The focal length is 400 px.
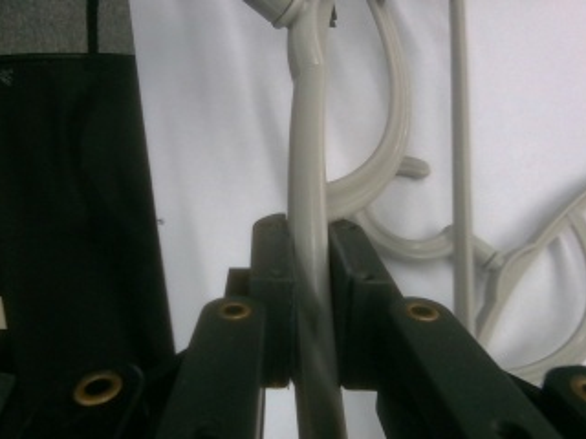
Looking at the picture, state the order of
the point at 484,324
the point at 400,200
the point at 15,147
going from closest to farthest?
the point at 484,324 < the point at 400,200 < the point at 15,147

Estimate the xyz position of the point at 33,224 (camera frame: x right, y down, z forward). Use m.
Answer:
(-0.169, 0.003, 0.247)

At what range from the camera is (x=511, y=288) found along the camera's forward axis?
0.206m

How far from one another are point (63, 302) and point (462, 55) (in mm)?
301

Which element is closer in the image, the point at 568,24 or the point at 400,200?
the point at 400,200

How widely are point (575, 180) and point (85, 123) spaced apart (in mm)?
333

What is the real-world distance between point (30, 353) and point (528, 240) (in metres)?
0.289

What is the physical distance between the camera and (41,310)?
22.9cm

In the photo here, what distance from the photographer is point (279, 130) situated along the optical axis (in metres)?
0.228

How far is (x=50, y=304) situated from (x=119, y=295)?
0.040 m

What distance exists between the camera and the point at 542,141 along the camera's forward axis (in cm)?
25.8

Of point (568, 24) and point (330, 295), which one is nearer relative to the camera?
point (330, 295)

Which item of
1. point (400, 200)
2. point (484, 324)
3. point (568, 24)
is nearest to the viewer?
point (484, 324)

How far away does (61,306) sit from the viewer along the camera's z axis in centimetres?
23.2

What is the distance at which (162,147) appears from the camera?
21.1 cm

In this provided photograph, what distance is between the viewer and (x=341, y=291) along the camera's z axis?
84 millimetres

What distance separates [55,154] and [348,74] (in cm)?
21.0

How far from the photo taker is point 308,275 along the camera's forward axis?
0.091m

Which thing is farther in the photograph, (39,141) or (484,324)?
(39,141)

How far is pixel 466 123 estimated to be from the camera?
25.3cm

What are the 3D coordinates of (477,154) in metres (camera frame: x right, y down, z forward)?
(0.110, -0.039, 0.245)

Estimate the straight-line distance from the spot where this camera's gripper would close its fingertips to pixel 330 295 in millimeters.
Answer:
26

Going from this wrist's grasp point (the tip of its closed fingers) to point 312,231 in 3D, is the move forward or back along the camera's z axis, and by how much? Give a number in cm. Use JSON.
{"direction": "back", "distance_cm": 1.9}

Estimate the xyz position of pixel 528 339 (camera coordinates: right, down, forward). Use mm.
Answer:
(118, 60, 207)

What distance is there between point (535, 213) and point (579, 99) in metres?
0.101

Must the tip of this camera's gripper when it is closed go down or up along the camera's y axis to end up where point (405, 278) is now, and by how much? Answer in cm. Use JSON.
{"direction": "down", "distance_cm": 2.4}

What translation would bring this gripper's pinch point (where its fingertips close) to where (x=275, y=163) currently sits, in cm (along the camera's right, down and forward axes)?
(-1.1, -3.7, 10.7)
